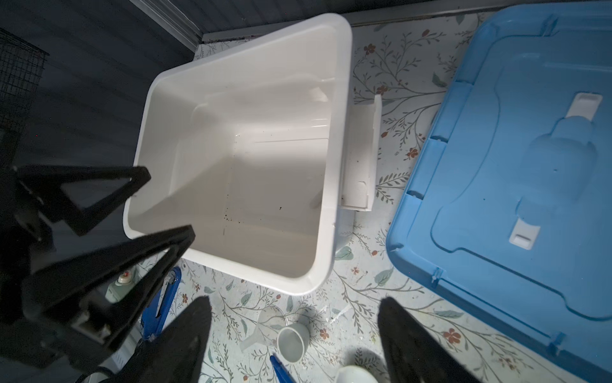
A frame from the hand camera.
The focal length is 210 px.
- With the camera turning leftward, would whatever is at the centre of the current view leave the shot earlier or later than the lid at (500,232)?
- later
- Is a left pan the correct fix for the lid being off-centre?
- no
